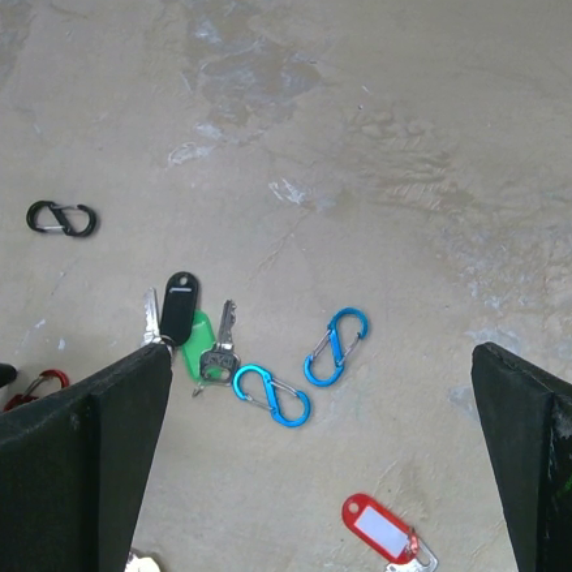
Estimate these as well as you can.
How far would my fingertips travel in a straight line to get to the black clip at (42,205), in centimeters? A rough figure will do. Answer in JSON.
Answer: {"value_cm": 29}
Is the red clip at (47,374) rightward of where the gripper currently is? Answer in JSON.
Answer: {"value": false}
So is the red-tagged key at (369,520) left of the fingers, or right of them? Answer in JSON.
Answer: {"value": "right"}
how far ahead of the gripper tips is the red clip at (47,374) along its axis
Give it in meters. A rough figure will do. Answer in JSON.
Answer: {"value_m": 0.09}
